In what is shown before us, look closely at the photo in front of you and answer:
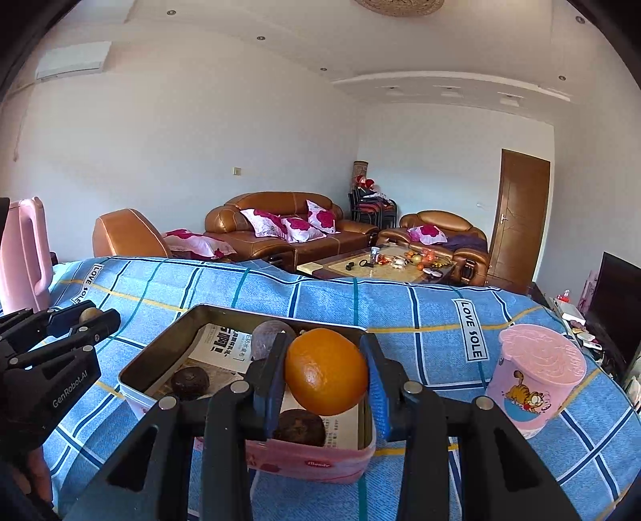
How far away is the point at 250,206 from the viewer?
248.3cm

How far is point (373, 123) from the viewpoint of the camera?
3908 millimetres

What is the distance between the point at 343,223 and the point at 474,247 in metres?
1.854

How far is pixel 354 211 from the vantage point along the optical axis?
12.795 feet

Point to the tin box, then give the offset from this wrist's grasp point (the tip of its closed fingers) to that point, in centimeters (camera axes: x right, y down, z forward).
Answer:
[313, 461], offset (-0.7, 7.6, -1.1)

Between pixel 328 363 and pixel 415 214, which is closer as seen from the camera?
pixel 328 363

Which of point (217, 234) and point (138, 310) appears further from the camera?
point (217, 234)

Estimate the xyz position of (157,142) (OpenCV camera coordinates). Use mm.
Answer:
(-1556, -1253, 1661)

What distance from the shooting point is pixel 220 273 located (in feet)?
1.095

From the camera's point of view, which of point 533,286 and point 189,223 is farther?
point 533,286

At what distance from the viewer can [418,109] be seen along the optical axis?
339.4 cm

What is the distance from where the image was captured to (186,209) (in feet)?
7.085

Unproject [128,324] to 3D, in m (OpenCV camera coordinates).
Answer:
(-0.276, 0.069, 0.264)

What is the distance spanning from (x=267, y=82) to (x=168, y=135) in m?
1.485

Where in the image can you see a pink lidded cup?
(535, 381)

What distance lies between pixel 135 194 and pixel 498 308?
253.1 cm

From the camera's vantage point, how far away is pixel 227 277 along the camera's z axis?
1.082 feet

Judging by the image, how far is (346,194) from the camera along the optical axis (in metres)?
4.234

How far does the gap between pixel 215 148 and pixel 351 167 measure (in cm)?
267.6
